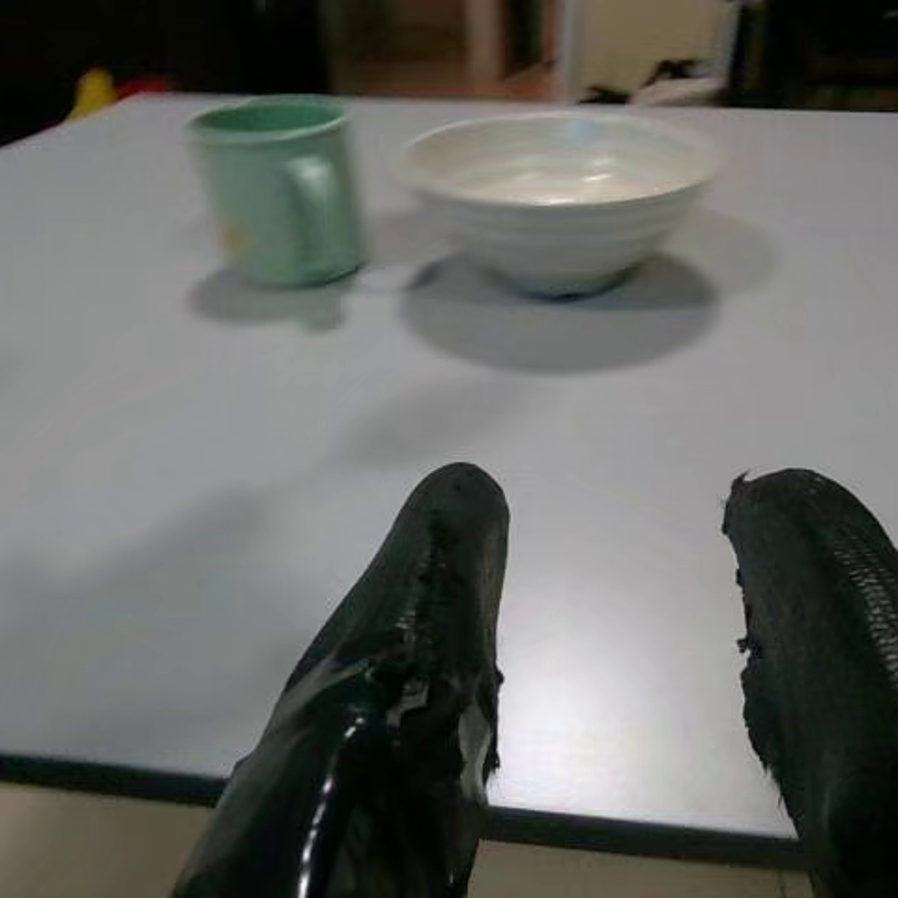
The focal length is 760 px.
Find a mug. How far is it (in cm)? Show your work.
Position in the image: (283, 188)
Edge pixels: (211, 204), (353, 183)
Apparent size = √((353 − 211)² + (204 − 183)²) = 144 px
Real size ≈ 7.1 cm
Depth = focal length × real size / apparent size = 760 × 7.1 / 144 = 37.5 cm
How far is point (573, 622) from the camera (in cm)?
22.4
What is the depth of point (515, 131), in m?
0.438
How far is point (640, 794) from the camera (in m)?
0.184
